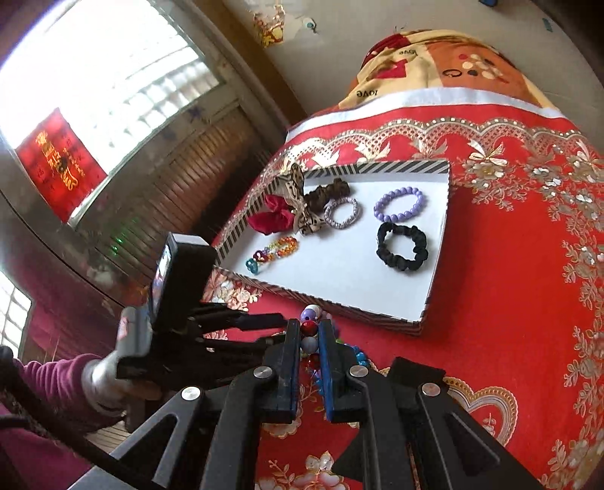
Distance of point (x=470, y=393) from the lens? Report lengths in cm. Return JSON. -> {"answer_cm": 13.2}
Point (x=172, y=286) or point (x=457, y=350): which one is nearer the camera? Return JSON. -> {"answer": "point (x=172, y=286)"}
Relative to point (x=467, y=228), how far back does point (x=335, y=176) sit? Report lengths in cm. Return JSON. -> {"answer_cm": 15.8}
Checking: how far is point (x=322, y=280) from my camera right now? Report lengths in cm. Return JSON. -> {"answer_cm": 28.0}
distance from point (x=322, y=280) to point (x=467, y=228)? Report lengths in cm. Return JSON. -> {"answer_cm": 18.8}
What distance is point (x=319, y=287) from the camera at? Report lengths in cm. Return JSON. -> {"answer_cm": 27.7}
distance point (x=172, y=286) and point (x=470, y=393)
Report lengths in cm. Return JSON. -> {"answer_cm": 23.5}
